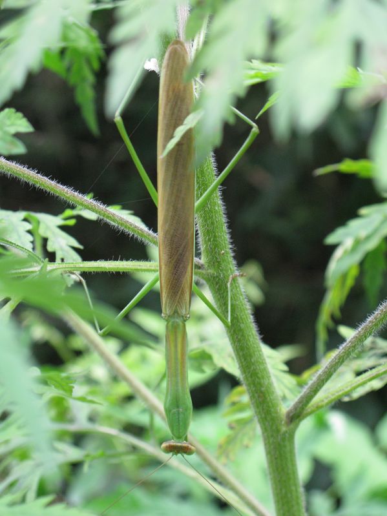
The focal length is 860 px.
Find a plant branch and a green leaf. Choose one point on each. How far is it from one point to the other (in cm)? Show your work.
Plant branch: pixel (95, 265), depth ~ 17.0 cm
Green leaf: pixel (83, 68), depth ~ 24.0 cm
Gap across the image ~ 5.6 cm
Depth gap = 24.0 - 17.0 = 7.0 cm
Distance = sqrt(gap across the image**2 + depth gap**2) = sqrt(5.6**2 + 7.0**2) = 9.0 cm
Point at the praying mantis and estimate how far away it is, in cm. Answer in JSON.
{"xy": [177, 233], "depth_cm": 18.0}
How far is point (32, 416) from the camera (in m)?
0.107
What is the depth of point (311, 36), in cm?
10.9
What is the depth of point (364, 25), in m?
0.109
